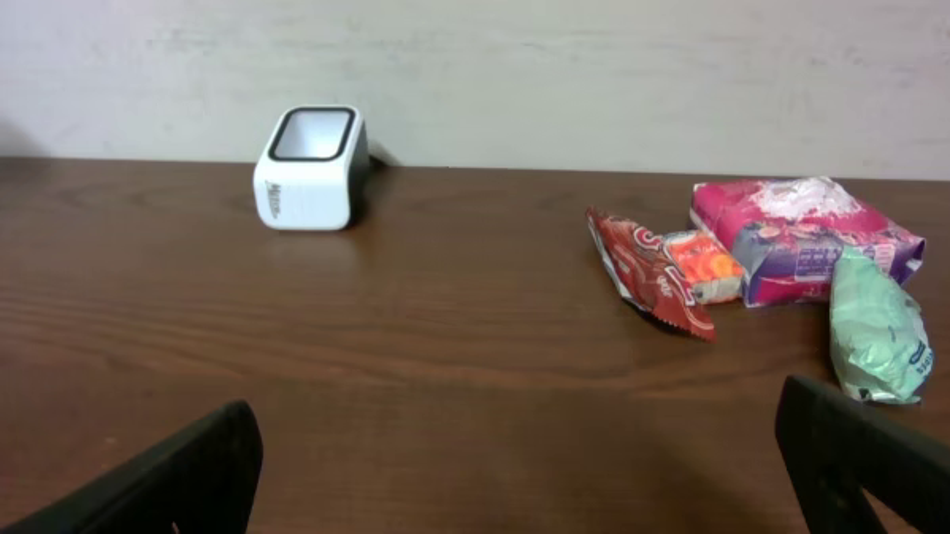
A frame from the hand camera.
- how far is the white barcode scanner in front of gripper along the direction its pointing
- 368 millimeters
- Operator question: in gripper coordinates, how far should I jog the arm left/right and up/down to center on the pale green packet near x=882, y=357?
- 213 millimeters right, then 105 millimeters down
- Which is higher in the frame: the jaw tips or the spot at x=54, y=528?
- The jaw tips
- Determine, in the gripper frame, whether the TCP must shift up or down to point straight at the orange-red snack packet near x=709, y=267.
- Down
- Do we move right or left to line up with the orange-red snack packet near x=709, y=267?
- Right
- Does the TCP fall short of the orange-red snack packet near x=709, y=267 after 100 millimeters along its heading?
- Yep
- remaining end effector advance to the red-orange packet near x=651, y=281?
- 254 millimeters
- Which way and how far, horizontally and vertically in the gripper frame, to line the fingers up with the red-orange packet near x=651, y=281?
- 104 millimeters right, then 104 millimeters down
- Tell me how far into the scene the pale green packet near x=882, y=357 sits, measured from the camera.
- 287 millimeters
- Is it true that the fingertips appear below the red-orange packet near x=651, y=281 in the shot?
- Yep
